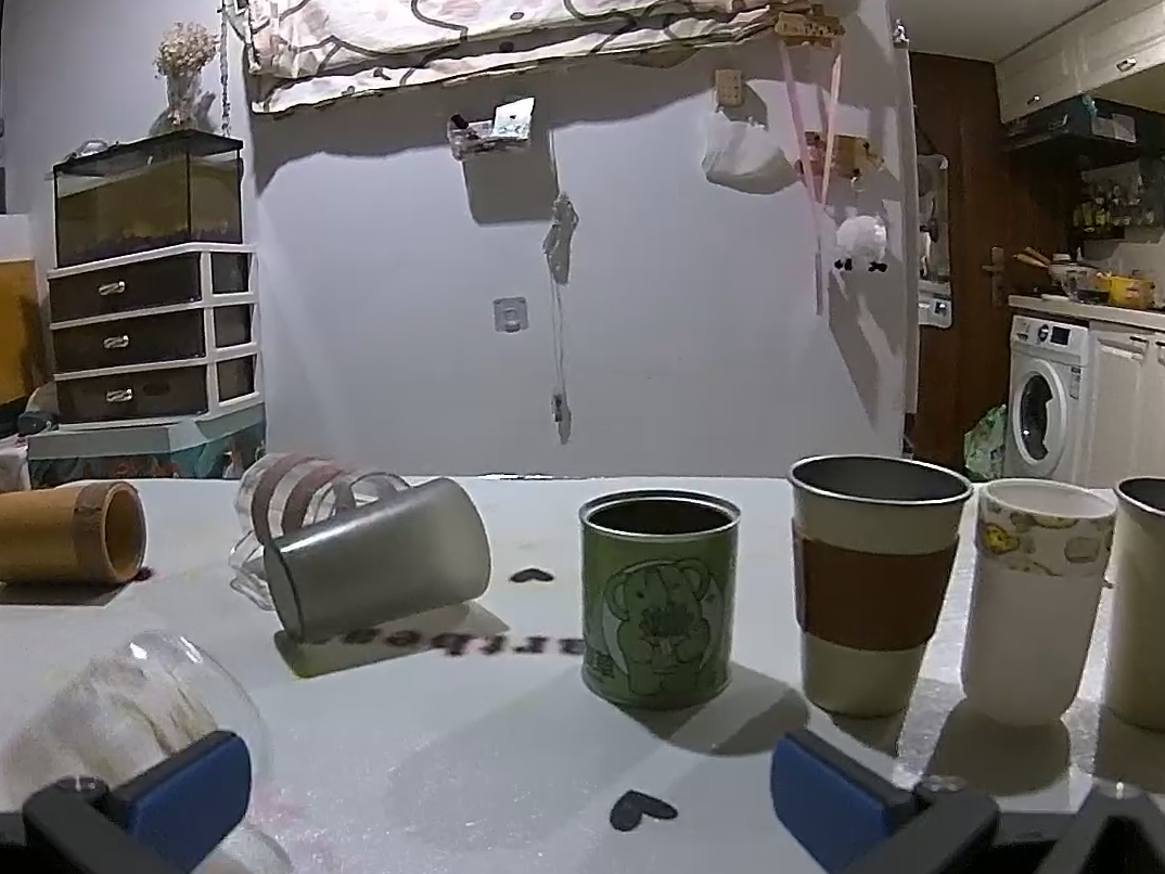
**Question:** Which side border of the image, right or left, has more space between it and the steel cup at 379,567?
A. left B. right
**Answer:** B

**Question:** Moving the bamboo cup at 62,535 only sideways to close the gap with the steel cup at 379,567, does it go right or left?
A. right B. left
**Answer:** A

